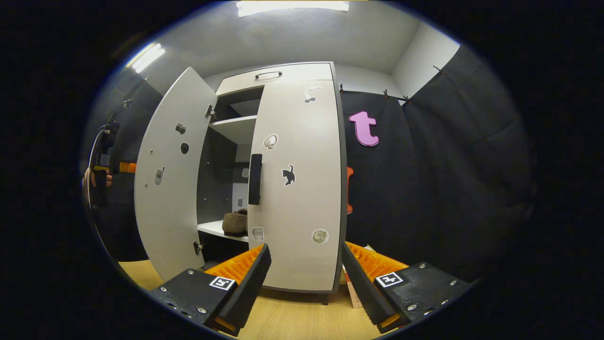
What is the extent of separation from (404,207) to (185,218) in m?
1.100

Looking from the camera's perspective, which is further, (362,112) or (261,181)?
(362,112)

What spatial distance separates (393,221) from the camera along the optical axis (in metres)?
0.757

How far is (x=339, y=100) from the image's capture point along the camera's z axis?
1.370 ft

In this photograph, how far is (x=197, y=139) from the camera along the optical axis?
0.443 m

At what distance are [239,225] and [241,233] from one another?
0.032 meters

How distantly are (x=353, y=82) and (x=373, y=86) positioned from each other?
0.235 m

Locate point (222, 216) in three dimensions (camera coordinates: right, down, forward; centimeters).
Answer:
(-39.9, 24.2, 63.5)

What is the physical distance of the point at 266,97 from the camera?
46.3cm

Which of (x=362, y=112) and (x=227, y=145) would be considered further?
(x=362, y=112)

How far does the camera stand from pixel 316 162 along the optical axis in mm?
394

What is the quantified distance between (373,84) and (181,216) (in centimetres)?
207.9

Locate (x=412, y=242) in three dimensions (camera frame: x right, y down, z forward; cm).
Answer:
(71.0, 50.4, 67.8)

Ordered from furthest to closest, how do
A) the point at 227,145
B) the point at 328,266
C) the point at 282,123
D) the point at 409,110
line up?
1. the point at 409,110
2. the point at 227,145
3. the point at 282,123
4. the point at 328,266

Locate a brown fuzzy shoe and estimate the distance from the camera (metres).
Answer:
(235, 222), 0.439 metres

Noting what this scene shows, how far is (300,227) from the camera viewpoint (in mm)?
370

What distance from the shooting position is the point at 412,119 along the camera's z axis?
0.804m

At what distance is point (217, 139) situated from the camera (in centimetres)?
58.2
